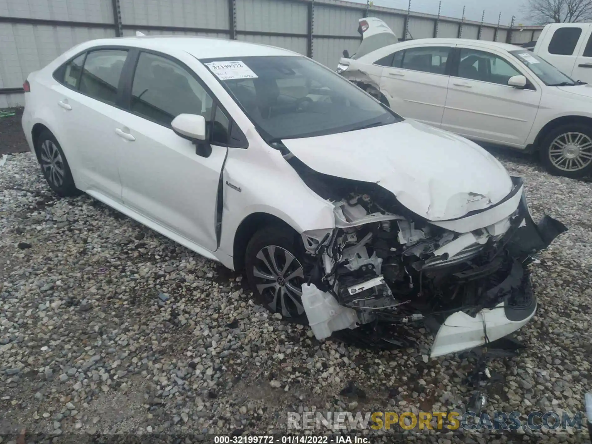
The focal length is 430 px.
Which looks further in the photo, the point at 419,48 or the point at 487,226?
the point at 419,48

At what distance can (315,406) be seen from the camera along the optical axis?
2.40 metres

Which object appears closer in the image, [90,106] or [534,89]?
[90,106]

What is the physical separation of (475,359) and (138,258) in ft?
9.05

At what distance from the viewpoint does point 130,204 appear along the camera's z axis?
12.2 ft

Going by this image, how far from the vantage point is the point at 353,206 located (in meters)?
2.70

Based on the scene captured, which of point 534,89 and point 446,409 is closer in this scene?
point 446,409

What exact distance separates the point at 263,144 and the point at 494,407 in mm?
2049

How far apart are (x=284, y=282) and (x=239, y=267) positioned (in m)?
0.39

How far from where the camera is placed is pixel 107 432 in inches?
87.3

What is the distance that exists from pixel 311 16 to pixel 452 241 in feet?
40.8

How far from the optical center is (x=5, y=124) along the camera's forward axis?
783cm

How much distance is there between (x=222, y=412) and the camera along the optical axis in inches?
92.3

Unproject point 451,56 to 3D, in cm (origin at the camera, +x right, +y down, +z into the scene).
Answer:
(243, -259, 676)

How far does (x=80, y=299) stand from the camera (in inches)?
126

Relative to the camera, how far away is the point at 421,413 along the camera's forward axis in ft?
7.80

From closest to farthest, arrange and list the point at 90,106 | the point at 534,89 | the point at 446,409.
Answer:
the point at 446,409, the point at 90,106, the point at 534,89

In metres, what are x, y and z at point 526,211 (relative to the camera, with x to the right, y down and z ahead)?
(1.56, -0.07, 2.94)

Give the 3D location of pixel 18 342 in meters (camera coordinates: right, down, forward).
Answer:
(-1.77, 0.77, 2.77)

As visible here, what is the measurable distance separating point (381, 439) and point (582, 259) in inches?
112

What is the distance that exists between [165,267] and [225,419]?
165 cm

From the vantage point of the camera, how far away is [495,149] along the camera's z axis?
24.2ft

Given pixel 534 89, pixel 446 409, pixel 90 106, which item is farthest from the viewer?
pixel 534 89
